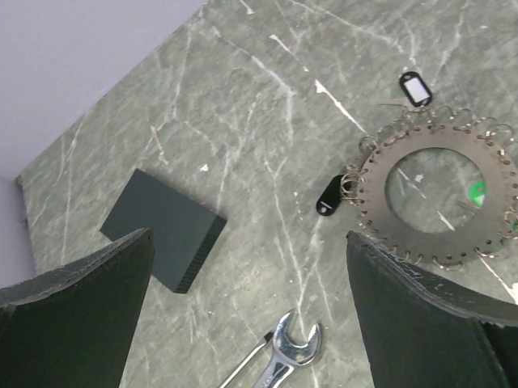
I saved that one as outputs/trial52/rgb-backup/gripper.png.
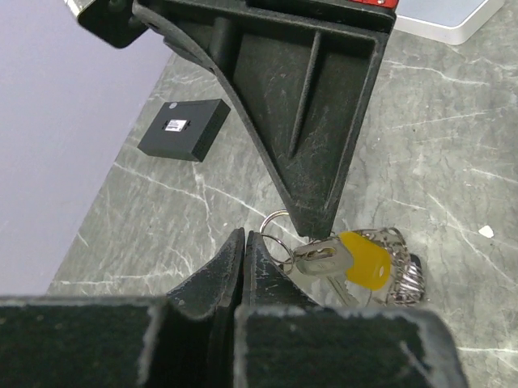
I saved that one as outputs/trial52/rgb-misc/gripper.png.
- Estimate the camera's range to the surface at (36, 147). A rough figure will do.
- 59cm.
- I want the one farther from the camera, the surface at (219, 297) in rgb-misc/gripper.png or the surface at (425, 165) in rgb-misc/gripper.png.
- The surface at (425, 165) in rgb-misc/gripper.png.
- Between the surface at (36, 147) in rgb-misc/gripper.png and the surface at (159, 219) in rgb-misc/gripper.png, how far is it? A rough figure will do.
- 27cm.
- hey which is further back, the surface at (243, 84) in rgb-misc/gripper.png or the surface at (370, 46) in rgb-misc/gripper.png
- The surface at (243, 84) in rgb-misc/gripper.png.
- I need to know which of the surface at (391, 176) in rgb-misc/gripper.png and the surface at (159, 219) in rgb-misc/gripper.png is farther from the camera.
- The surface at (159, 219) in rgb-misc/gripper.png.
